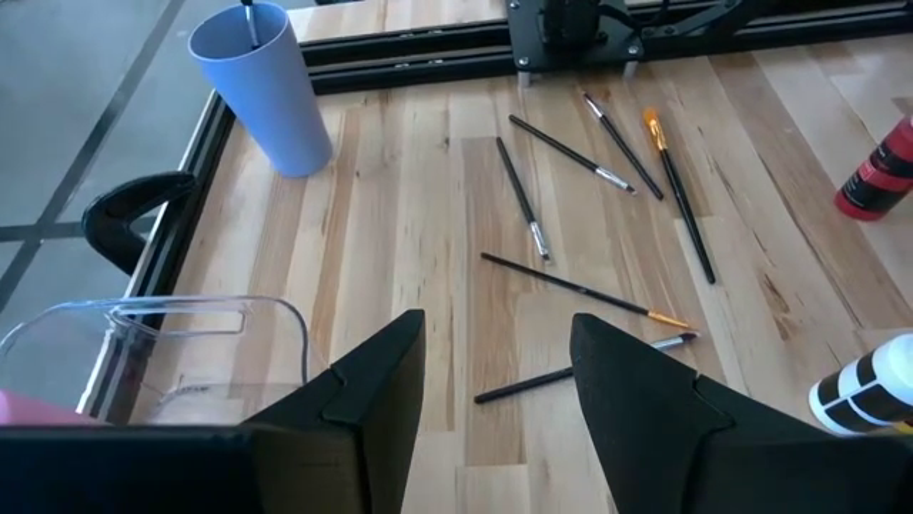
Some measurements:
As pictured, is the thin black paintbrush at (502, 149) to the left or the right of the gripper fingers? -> right
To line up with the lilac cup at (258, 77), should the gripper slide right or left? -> left
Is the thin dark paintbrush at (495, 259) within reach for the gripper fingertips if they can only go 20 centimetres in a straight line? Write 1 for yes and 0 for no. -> 0
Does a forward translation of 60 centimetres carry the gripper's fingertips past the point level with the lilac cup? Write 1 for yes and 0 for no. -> 1
